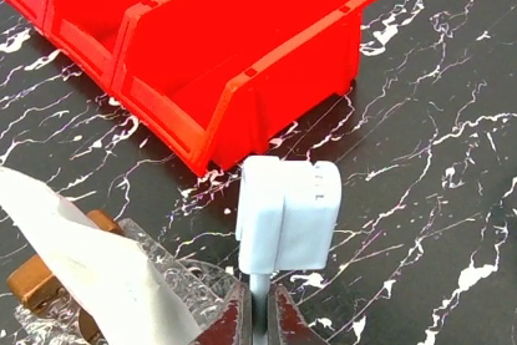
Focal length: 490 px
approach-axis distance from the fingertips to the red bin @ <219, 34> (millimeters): 317
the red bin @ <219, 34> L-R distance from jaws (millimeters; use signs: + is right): -38
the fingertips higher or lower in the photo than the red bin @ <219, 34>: lower
